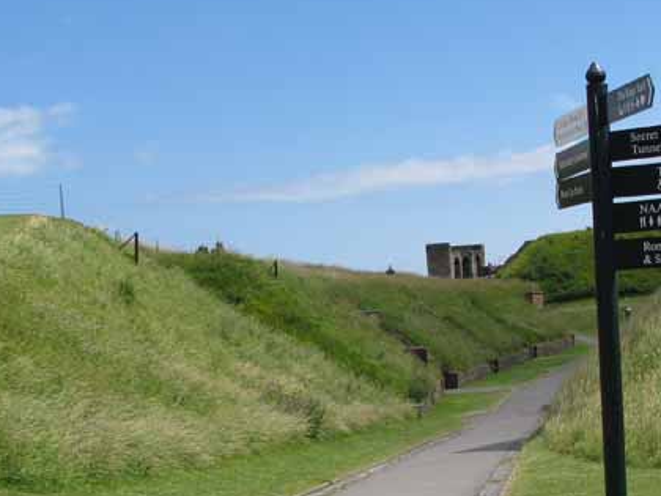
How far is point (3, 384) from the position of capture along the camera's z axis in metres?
18.7

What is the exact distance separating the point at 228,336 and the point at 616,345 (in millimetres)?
24282

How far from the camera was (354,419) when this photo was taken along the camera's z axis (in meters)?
28.0

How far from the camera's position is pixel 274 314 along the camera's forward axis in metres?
35.2

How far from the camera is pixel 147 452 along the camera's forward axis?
57.9 feet

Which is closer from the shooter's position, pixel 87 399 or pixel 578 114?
pixel 578 114

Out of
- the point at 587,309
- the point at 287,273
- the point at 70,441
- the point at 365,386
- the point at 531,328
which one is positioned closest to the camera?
the point at 70,441

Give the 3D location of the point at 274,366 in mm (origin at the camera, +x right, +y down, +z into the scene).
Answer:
(-1537, 3273, 29600)

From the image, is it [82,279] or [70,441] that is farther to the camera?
[82,279]

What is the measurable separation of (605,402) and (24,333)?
16960mm

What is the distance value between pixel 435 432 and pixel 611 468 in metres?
22.6

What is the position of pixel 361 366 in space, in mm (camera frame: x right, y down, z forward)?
(998, 3832, 34494)

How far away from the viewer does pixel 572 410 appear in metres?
21.4

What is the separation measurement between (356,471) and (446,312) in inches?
1407

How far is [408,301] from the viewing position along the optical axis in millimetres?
53103

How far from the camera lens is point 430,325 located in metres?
49.9

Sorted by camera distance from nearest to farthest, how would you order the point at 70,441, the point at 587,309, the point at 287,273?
1. the point at 70,441
2. the point at 287,273
3. the point at 587,309

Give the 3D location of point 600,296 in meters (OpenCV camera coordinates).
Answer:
(1.72, 0.31, 6.68)

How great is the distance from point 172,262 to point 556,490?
2451cm

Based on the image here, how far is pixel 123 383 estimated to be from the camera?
21587mm

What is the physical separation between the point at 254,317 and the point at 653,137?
27835mm

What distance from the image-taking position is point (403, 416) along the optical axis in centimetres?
3201
